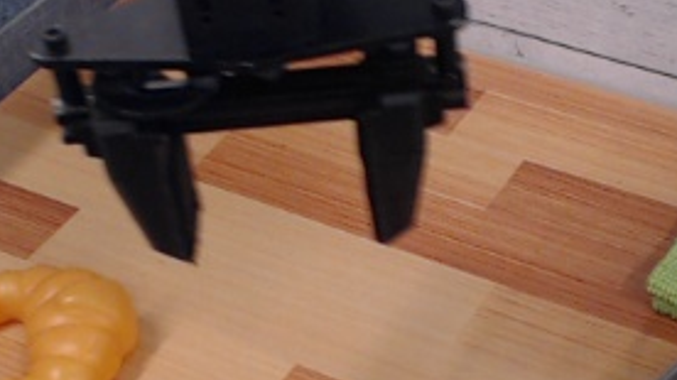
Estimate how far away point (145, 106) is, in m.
0.363
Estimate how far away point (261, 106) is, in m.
0.367
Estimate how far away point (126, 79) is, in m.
0.359
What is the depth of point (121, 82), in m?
0.358
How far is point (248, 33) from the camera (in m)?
0.343
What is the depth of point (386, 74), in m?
0.362
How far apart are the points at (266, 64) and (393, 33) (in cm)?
3.1
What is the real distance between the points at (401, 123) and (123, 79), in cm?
6.7
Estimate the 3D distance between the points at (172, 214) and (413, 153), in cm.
6.4
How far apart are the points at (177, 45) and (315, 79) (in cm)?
3.6
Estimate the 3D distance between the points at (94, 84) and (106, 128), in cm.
1.2
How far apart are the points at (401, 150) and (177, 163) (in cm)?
6.3
